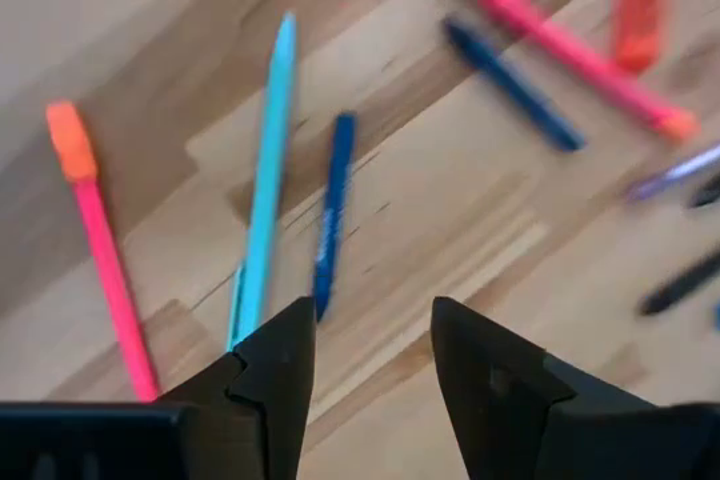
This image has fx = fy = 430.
[request] Passing an item from the spot of the pink stick @ (108, 254) to the spot of the dark blue crayon @ (332, 212), which image direction does it move: left or right?
[reply] right
[request] Suppose the pink stick @ (108, 254) stays put and the dark blue crayon @ (332, 212) is blown away from it. Would the dark blue crayon @ (332, 212) drift to the right in the photo?
[reply] yes
